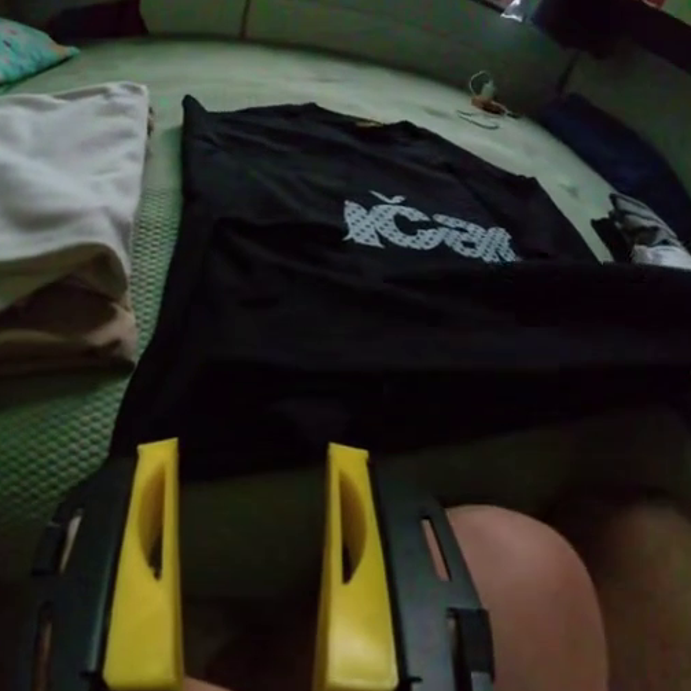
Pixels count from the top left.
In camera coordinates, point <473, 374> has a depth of 0.373 meters.
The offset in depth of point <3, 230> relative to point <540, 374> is -0.164 meters.
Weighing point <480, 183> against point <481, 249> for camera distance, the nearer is point <481, 249>.
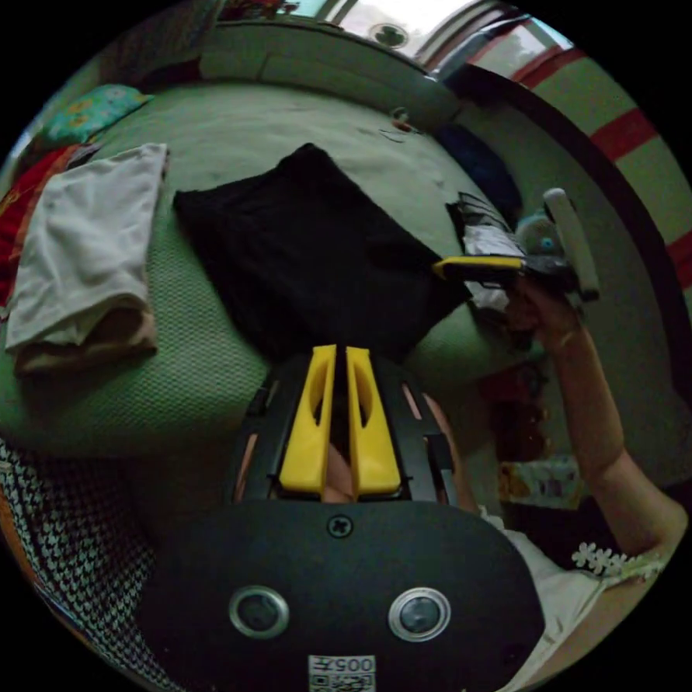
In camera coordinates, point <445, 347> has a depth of 0.476 meters.
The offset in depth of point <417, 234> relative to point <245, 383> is 0.246 meters.
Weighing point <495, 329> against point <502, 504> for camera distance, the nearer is point <495, 329>.
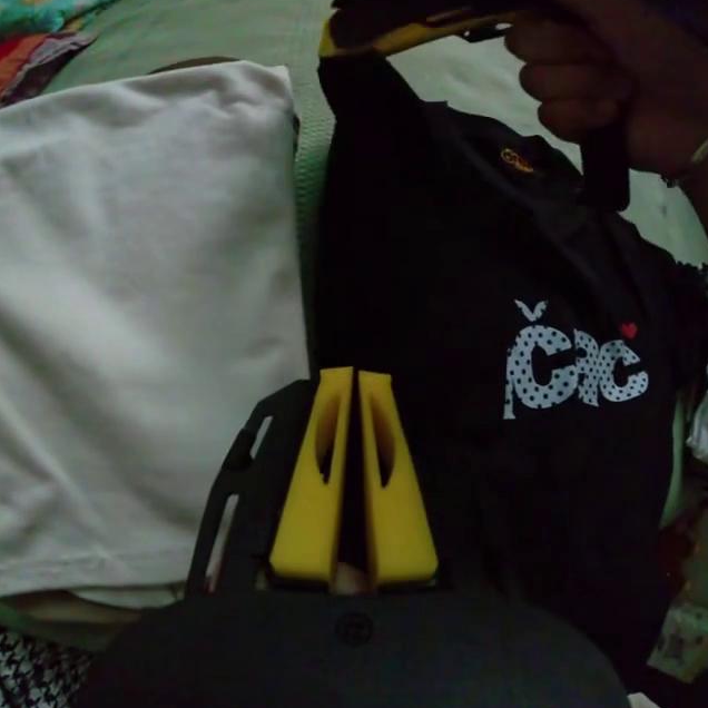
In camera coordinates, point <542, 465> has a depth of 0.306 meters.
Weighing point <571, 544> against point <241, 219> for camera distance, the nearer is point <241, 219>.
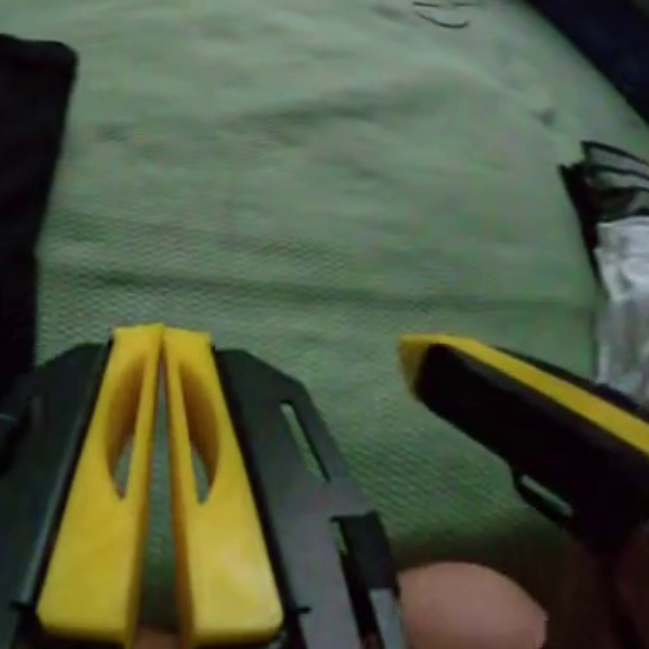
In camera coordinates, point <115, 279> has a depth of 0.436 meters.
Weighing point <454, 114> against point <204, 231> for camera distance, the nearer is point <204, 231>.
